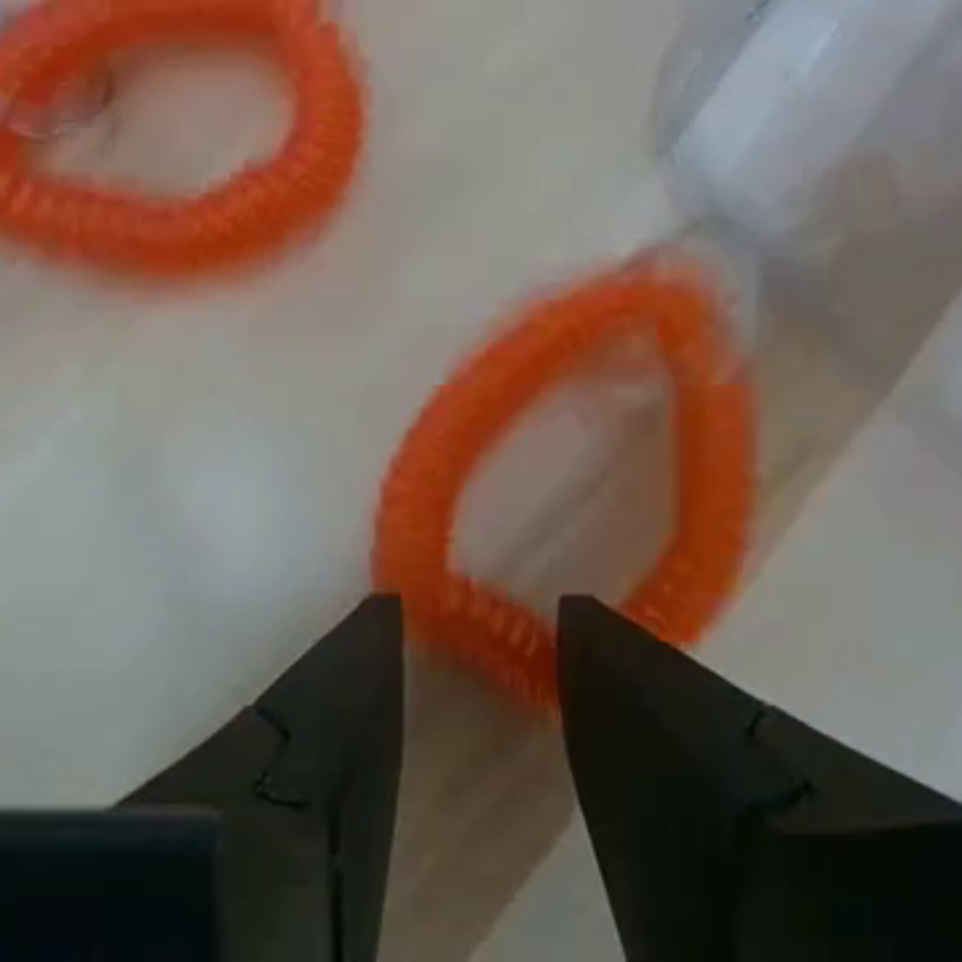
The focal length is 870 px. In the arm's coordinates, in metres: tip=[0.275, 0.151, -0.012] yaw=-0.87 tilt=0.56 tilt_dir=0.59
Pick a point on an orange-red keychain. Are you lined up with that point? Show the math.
Orange-red keychain: at (565, 487)
Where the gripper would land: (486, 640)
Gap right in the image ~ 0.010 m
Gap up in the image ~ 0.019 m
Image right, in the arm's axes = (cos(yaw), sin(yaw)) = (cos(-0.87), sin(-0.87)) = (0.645, -0.764)
Image up, in the arm's axes = (-sin(yaw), cos(yaw)) = (0.764, 0.645)
Move = gap right * image right + gap up * image up = 0.010 * (0.645, -0.764) + 0.019 * (0.764, 0.645) = (0.021, 0.005) m
Target = tip + move = (0.275, 0.151) + (0.021, 0.005) = (0.296, 0.156) m
Distance to move = sqrt(0.021**2 + 0.005**2) = 0.022 m
Lined up (within 0.02 m)? 0.022 >= 0.02, so no
